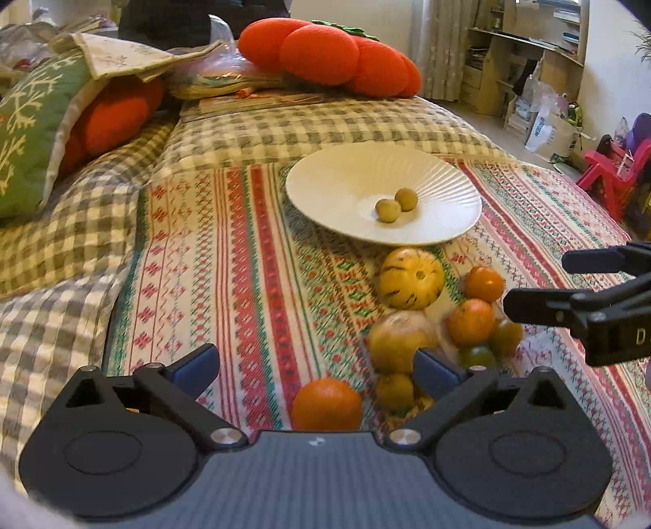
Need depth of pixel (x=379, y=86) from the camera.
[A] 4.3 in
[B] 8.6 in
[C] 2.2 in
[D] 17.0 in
[D] 17.0 in

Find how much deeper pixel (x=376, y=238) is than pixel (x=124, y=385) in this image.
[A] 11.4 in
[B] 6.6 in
[B] 6.6 in

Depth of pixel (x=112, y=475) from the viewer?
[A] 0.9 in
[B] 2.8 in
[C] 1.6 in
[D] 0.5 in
[C] 1.6 in

